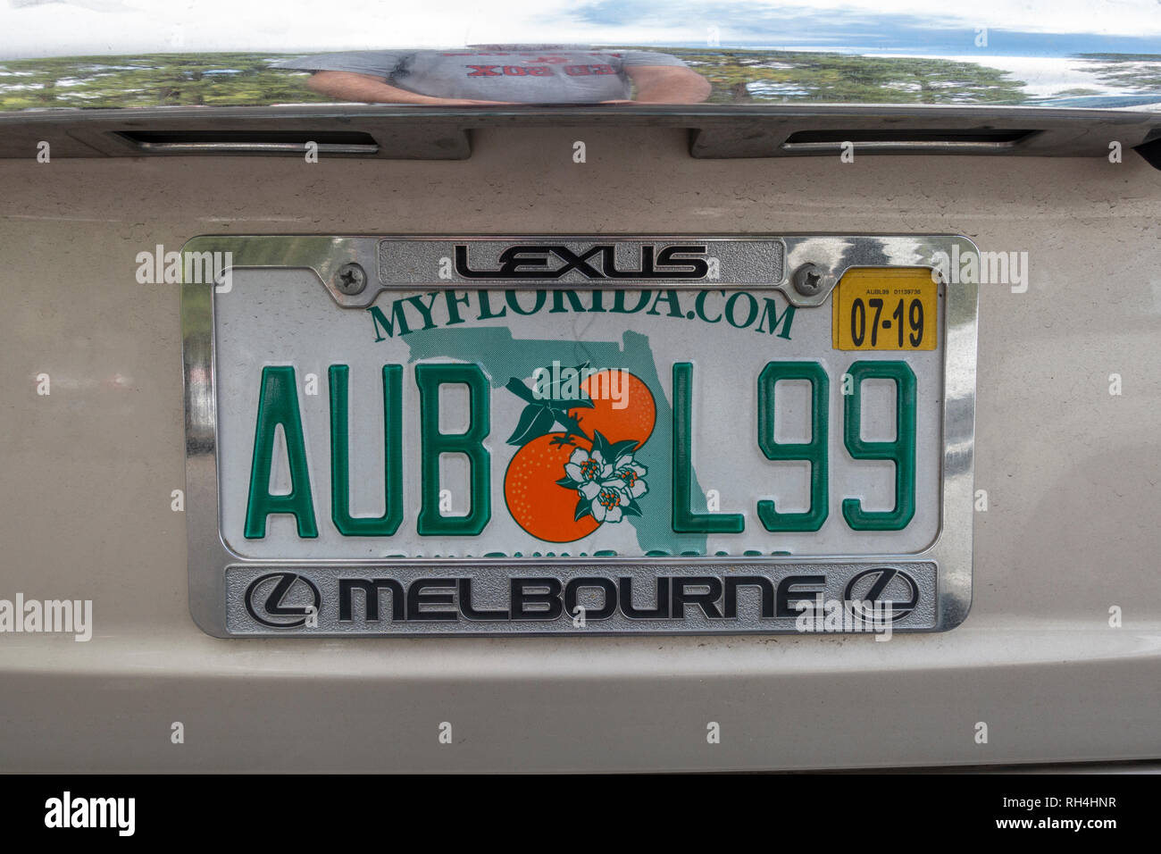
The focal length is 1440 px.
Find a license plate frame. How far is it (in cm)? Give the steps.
Position in the image: (321, 582)
Endpoints: (187, 472), (971, 448)
Apparent span = √((971 − 187)² + (472 − 448)²) = 784 px
Actual span ≈ 31.5 cm
Depth = focal length × actual span / apparent span = 1440 × 31.5 / 784 = 57.9 cm
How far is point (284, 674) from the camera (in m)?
0.583
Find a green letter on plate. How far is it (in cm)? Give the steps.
Position in the image: (454, 447)
Endpoints: (452, 365), (455, 536)
Apparent span = √((455 − 452)² + (536 − 365)²) = 171 px
Actual span ≈ 6.8 cm
Depth = focal length × actual span / apparent span = 1440 × 6.8 / 171 = 57.3 cm
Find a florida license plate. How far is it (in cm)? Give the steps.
Position in the image: (577, 432)
Endpoints: (188, 432), (972, 439)
Apparent span = √((972 − 188)² + (439 − 432)²) = 784 px
Actual span ≈ 31.2 cm
Depth = focal length × actual span / apparent span = 1440 × 31.2 / 784 = 57.3 cm
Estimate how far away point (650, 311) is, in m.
0.568
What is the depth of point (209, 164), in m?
0.560
